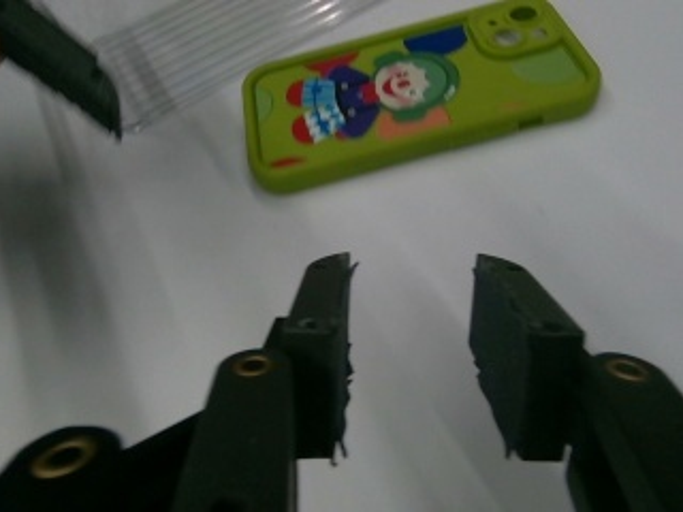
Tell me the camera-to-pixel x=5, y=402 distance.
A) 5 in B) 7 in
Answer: B) 7 in
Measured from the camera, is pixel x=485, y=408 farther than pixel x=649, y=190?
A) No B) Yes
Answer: A) No
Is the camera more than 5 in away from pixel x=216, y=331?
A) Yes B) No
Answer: A) Yes
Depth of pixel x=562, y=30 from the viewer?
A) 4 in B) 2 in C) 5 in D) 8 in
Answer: D) 8 in
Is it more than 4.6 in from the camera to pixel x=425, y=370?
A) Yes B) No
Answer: A) Yes
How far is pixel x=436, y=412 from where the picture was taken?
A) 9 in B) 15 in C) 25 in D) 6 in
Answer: D) 6 in
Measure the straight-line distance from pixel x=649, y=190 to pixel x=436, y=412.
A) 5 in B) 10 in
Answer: A) 5 in
